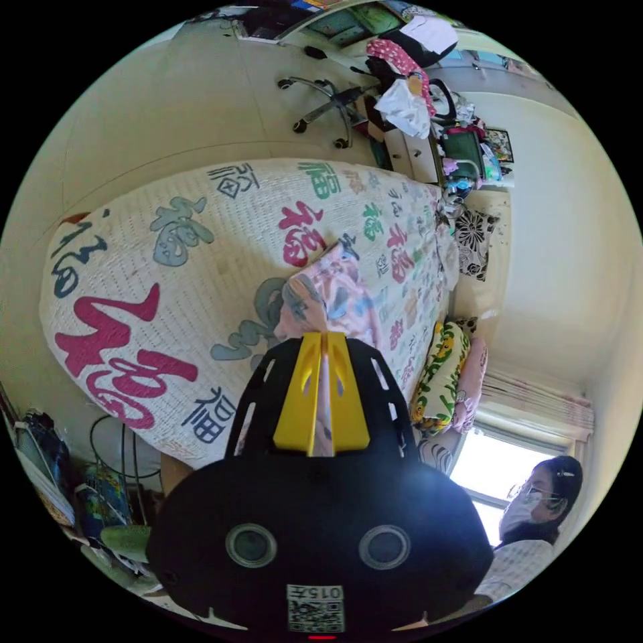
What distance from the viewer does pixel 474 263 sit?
110.1cm

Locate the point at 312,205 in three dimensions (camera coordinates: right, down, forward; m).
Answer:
(-0.018, -0.199, 0.266)

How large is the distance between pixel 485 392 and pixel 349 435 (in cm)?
198.8

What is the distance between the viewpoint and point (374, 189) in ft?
1.28

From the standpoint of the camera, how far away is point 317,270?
29.2 cm

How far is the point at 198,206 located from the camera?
152 mm

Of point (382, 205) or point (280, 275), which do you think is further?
point (382, 205)

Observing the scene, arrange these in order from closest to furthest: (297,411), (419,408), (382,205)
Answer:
(297,411) < (382,205) < (419,408)

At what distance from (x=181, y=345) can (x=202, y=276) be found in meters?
0.08

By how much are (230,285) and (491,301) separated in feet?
6.18

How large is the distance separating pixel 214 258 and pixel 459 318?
6.318 feet

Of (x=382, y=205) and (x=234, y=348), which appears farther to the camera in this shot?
(x=382, y=205)

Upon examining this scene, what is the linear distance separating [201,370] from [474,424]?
1.98 m

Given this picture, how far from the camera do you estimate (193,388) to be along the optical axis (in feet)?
0.64

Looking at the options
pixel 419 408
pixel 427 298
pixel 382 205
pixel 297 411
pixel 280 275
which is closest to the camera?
pixel 297 411

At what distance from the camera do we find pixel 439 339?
1.17 metres

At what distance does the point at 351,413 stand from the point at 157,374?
212mm

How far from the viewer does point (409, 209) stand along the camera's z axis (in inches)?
21.80

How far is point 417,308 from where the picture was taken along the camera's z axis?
778mm

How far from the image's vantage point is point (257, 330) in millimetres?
255

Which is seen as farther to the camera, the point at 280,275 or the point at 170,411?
the point at 280,275

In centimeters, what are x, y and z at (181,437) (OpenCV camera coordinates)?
(-18.9, 14.4, 18.2)

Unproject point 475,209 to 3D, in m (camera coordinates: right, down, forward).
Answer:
(1.054, -0.823, 0.887)
